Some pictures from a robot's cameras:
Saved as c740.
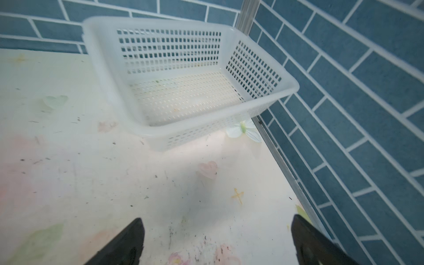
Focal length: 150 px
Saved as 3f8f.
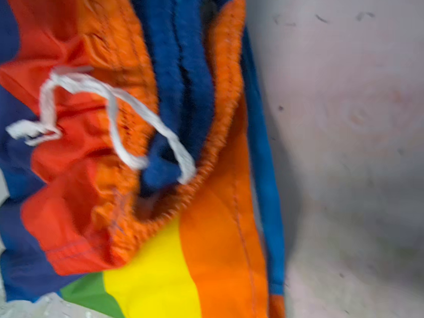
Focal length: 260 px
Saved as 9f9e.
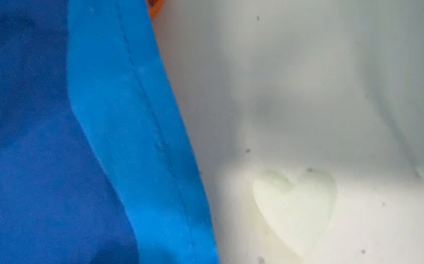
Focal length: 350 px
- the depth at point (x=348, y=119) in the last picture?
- 156 mm
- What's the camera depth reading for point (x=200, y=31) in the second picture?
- 159 mm
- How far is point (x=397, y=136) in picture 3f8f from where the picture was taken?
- 156 mm
